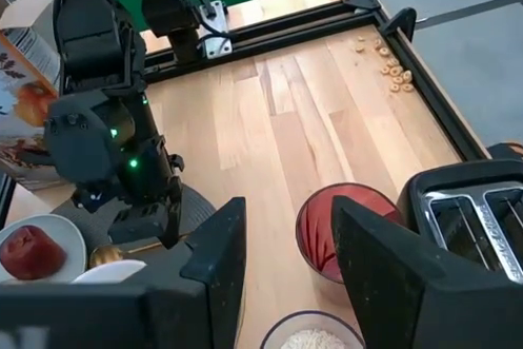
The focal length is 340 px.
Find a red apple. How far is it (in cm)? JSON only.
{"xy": [33, 257], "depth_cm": 43.2}
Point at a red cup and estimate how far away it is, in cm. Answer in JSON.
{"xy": [313, 232], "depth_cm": 32.5}
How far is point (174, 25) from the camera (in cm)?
59.3
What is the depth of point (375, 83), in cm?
58.1
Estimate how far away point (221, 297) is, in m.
0.070
